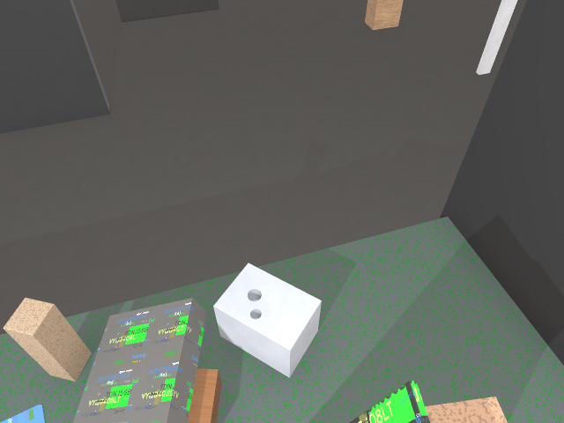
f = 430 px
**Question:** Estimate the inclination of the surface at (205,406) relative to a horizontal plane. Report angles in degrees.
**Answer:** 0

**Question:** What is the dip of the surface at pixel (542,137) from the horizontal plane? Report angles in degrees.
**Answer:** 90

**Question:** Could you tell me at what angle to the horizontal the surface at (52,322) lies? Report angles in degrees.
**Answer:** 90

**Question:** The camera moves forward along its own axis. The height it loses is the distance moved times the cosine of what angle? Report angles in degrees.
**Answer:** 42

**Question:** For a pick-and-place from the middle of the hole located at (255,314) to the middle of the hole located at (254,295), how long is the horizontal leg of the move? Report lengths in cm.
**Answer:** 2

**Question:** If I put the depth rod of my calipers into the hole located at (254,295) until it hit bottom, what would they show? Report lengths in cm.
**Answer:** 2

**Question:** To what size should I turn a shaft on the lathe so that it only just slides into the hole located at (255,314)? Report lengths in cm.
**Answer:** 1

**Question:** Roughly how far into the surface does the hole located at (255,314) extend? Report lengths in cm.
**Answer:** 2

